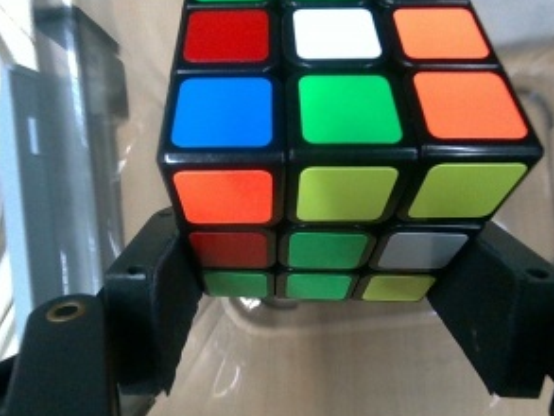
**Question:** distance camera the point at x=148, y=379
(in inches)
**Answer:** The depth is 2.8 in.

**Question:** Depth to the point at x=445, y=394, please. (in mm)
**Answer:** About 218 mm.

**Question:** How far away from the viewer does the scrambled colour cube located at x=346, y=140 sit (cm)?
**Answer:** 6.3 cm or so.

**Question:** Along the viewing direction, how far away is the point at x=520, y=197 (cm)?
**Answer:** It's roughly 22.0 cm from the lens.

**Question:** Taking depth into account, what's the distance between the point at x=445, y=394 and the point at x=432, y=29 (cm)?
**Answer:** 20.5 cm

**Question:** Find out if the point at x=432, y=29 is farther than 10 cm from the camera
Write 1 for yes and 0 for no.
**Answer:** 0

